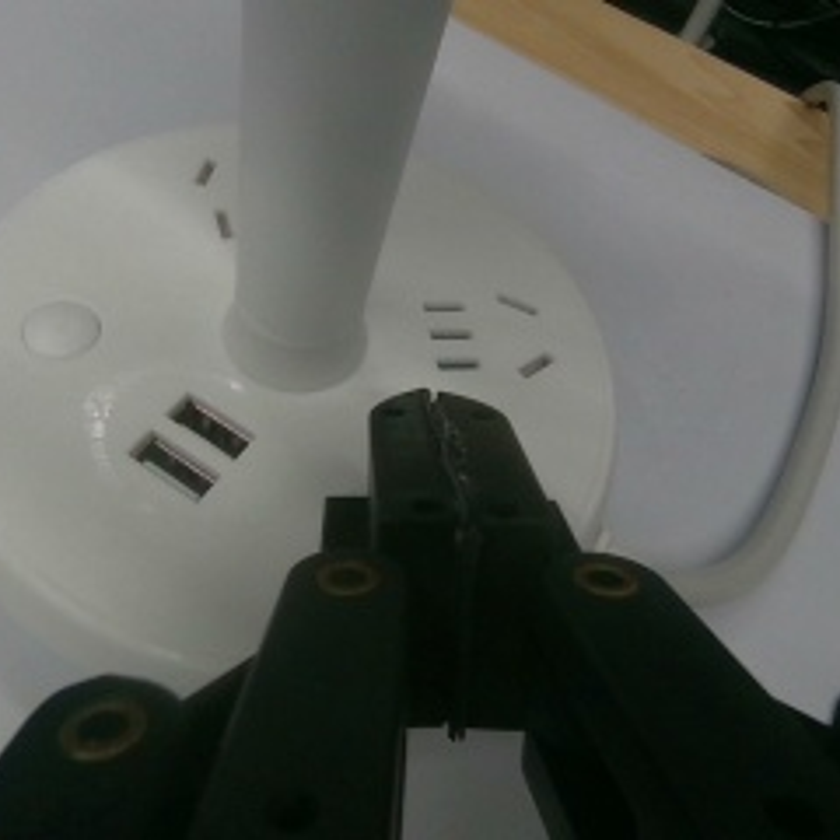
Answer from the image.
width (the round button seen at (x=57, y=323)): 1.2 cm
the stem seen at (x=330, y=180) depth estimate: 8.2 cm
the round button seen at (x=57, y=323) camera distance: 12.3 cm
